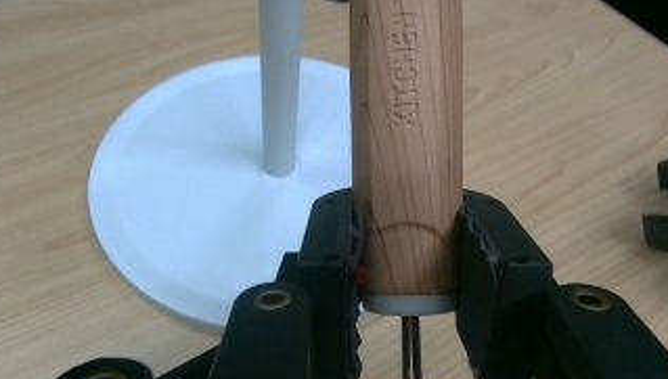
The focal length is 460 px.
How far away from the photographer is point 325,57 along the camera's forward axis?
0.36 metres

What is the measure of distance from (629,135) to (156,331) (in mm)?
354

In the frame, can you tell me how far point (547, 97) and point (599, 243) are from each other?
5.45 inches

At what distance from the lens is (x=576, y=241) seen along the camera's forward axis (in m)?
0.27

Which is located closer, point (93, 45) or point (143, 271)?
point (143, 271)

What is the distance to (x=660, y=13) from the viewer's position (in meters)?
1.05

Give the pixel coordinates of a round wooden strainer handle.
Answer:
(405, 120)

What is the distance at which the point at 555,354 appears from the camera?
0.07 metres

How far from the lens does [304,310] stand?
0.07 m

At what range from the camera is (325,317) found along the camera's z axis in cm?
7.5

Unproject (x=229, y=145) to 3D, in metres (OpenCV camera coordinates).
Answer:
(-0.064, -0.027, 0.285)

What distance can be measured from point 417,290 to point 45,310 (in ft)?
0.69

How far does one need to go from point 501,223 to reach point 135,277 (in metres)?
0.19

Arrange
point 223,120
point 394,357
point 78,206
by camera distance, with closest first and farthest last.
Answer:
point 394,357
point 78,206
point 223,120

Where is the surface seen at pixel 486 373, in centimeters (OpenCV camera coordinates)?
(2.7, 3.2, 7.7)

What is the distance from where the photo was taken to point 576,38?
0.42 meters

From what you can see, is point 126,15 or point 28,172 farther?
point 126,15

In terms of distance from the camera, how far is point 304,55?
1.189 feet
